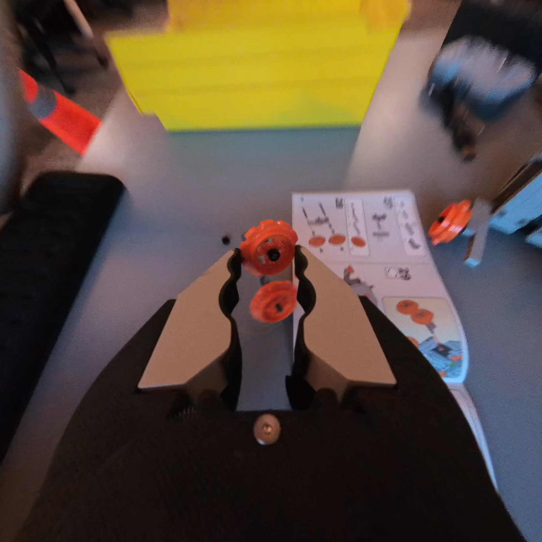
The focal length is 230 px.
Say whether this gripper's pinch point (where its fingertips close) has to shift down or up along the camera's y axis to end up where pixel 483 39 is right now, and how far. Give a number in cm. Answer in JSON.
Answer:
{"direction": "up", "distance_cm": 28.3}

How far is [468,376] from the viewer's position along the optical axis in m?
0.170

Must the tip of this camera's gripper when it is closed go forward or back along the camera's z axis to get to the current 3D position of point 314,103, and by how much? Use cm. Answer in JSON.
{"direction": "forward", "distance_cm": 11.5}

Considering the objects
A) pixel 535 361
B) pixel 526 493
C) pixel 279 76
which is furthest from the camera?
pixel 279 76

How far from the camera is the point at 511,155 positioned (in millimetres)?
255

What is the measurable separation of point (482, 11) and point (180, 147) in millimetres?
413

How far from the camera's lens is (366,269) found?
0.206 m

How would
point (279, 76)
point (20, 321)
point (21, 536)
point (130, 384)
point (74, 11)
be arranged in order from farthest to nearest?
1. point (74, 11)
2. point (279, 76)
3. point (20, 321)
4. point (130, 384)
5. point (21, 536)

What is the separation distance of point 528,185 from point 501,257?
62 mm

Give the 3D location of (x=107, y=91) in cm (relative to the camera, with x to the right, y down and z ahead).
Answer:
(-121.7, -134.1, 169.7)

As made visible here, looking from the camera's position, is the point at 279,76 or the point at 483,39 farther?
the point at 483,39

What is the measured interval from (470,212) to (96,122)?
138.2 cm

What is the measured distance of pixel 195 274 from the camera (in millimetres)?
223

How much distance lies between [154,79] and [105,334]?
275mm

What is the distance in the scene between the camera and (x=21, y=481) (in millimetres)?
162

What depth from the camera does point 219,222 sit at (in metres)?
0.248

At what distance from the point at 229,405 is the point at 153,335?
0.410 feet

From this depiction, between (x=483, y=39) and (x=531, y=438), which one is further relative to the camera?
(x=483, y=39)

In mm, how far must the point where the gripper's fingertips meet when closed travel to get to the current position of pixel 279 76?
216

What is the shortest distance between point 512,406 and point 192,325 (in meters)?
0.227

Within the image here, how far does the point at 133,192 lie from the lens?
10.83 inches

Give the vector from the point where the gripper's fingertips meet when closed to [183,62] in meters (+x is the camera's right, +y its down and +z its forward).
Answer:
(-0.090, -0.203, 0.083)

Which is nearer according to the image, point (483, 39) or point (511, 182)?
point (511, 182)

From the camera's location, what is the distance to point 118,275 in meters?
0.229

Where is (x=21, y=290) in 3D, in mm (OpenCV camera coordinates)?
(-226, 18, 206)

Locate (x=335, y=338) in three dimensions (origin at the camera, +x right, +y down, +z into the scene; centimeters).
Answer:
(2.2, 2.3, 7.6)

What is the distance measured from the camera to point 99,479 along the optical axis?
0.141 ft
